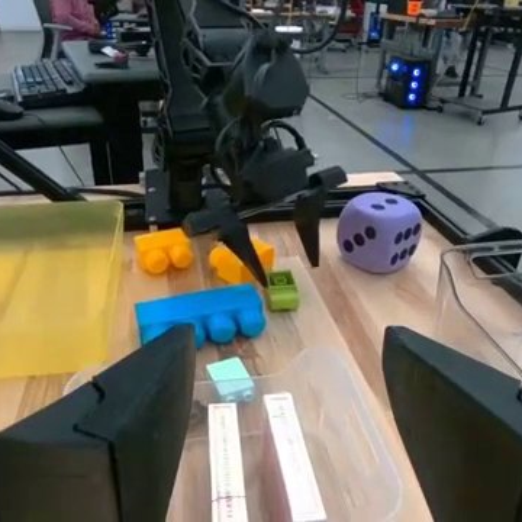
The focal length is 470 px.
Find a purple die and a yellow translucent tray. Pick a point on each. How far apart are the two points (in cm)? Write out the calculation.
Purple die: pixel (380, 225), depth ~ 56.8 cm
Yellow translucent tray: pixel (3, 312), depth ~ 51.2 cm
Difference across the image ~ 43.7 cm
Depth difference = 56.8 - 51.2 = 5.6 cm
Straight-line distance = sqrt(difference across the image**2 + depth difference**2) = sqrt(43.7**2 + 5.6**2) = 44.1 cm
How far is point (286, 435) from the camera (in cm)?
29.8
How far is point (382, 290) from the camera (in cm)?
56.6
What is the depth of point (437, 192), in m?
3.047
